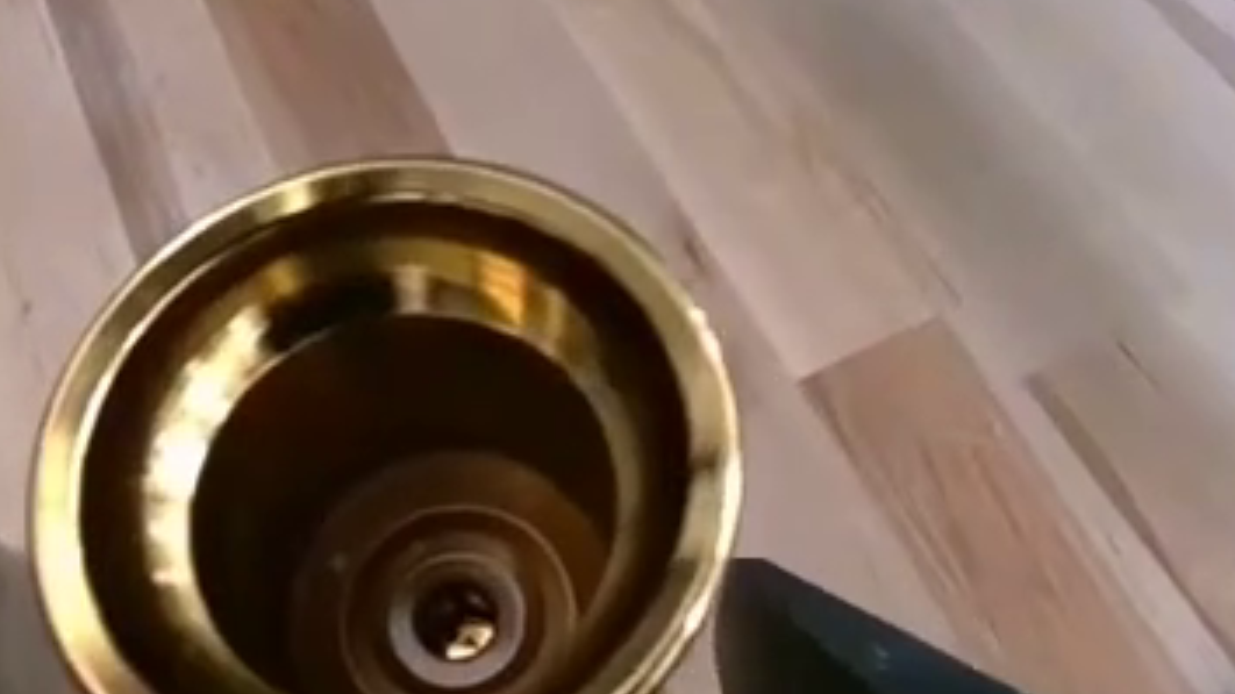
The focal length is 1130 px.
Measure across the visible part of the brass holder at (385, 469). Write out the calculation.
Actual size ≈ 3.8 cm
Opposite edges: (41, 577), (718, 590)
Size in pixels = sqrt((718 - 41)^2 + (590 - 577)^2) = 677 px
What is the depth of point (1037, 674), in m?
0.223
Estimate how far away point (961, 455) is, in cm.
24.3
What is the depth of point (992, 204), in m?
0.268
